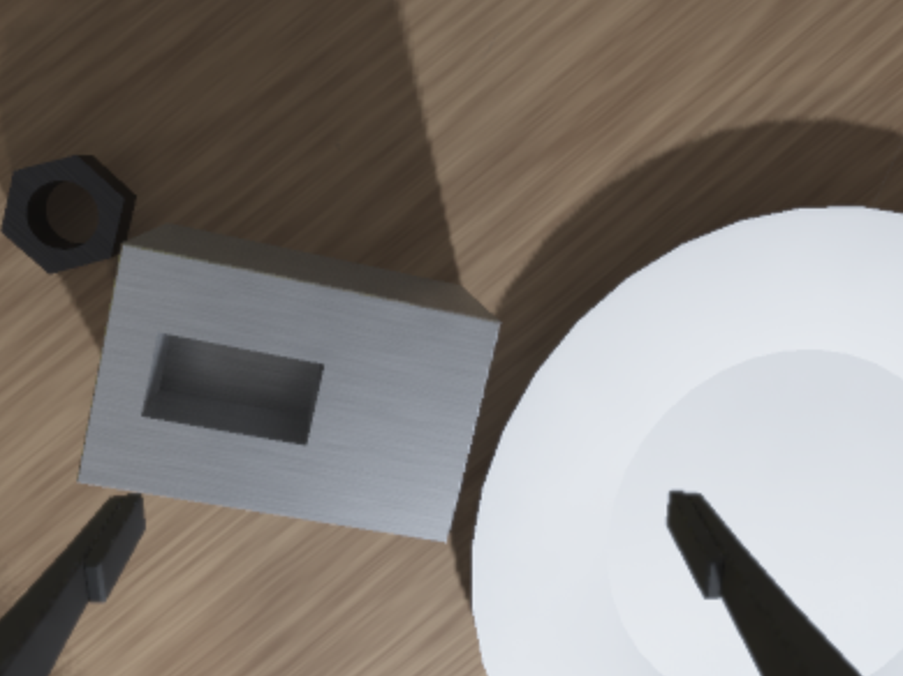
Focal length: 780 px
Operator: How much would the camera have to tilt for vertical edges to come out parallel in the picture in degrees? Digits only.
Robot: 74
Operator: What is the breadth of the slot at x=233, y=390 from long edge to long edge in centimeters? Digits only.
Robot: 2.3
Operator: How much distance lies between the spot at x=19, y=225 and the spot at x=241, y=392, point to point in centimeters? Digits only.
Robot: 8.3
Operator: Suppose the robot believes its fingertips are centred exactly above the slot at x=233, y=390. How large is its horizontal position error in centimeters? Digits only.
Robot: 3.6
